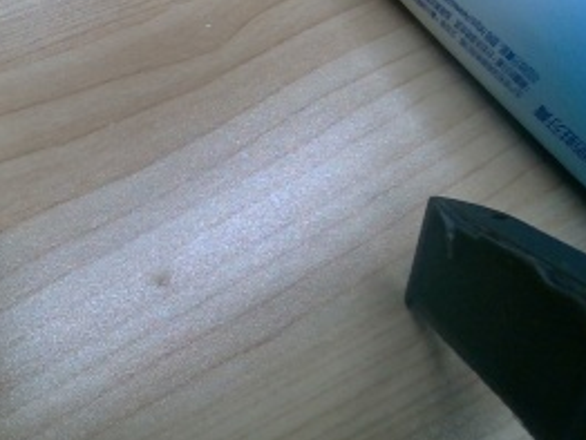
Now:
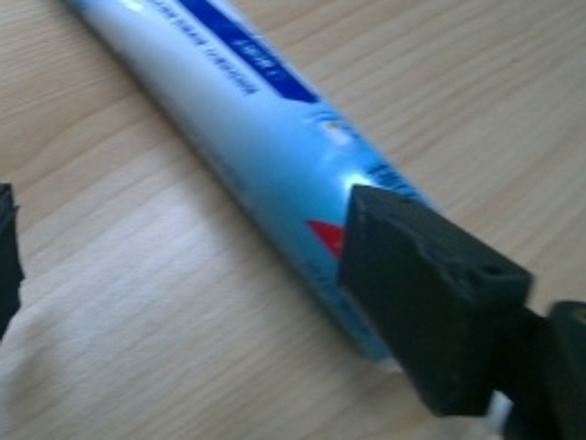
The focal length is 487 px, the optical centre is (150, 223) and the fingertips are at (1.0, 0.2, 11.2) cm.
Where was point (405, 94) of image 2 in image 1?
out of view
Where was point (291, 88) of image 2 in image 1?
out of view
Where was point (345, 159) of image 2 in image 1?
out of view
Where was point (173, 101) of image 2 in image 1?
out of view
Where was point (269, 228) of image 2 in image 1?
[556, 136]
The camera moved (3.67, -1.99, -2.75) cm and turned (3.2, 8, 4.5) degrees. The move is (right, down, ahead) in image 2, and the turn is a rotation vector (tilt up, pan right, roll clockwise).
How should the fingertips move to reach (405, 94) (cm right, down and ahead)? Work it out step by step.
In image 1: out of view, so can't triangulate
Depth by eye ~ 18.8 cm
Right of the camera ~ 10.0 cm
Down from the camera ~ -5.0 cm
Offset = (right, down, depth) - fingertips = (10.0, -5.0, 18.8) - (1.0, 0.2, 11.2) = (9.0, -5.2, 7.6) cm
Would the fingertips close on that exact spot? no
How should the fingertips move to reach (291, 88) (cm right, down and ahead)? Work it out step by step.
In image 1: out of view, so can't triangulate
Depth by eye ~ 14.0 cm
Right of the camera = (x - centre x) * depth / focal length = (291 - 150) * 14.0 / 487 = 4.1 cm
Down from the camera = (y - centre y) * depth / focal length = (88 - 223) * 14.0 / 487 = -3.9 cm
Offset = (right, down, depth) - fingertips = (4.1, -3.9, 14.0) - (1.0, 0.2, 11.2) = (3.1, -4.1, 2.8) cm
Would the fingertips close on that exact spot? no
